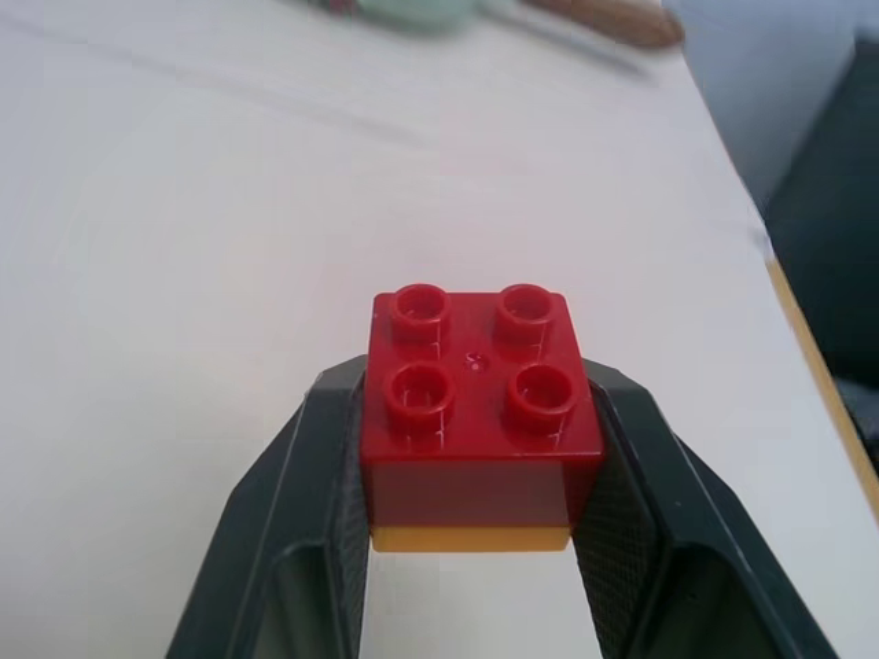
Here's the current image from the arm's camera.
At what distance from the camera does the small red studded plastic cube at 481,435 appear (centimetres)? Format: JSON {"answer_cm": 7.1}
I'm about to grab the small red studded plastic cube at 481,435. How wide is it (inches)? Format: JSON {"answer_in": 1.2}
